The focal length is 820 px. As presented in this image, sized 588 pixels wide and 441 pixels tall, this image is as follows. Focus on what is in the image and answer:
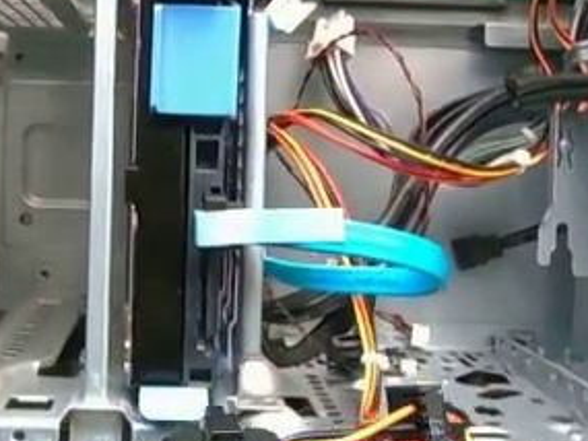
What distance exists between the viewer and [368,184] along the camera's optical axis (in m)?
0.360

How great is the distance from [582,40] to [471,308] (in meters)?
0.122

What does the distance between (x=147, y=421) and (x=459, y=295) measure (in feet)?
0.670

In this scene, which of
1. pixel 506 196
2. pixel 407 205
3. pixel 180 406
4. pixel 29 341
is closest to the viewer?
pixel 180 406

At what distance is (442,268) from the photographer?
0.208 m

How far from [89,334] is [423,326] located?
203 millimetres

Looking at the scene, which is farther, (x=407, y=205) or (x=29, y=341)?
(x=407, y=205)

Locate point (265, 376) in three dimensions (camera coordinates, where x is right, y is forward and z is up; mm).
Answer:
(-11, 285, -53)

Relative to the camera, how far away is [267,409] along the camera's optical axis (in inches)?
10.00

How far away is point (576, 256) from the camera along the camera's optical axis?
12.45 inches

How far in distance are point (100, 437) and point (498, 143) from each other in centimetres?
21.0

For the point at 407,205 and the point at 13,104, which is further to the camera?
the point at 13,104

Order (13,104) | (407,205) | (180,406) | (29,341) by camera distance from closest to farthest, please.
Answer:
(180,406)
(29,341)
(407,205)
(13,104)

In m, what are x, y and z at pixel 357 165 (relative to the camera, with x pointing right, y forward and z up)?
(0.027, 0.359, 0.024)

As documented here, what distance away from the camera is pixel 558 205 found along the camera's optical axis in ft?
1.027

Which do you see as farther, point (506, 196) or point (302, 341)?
point (506, 196)

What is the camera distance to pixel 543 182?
0.369m

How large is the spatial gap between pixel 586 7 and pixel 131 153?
219mm

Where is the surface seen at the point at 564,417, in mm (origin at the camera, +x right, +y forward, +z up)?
(86, 283, -63)

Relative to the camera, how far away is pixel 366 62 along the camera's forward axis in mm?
353

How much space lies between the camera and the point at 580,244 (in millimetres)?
316

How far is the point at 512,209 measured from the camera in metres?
0.370
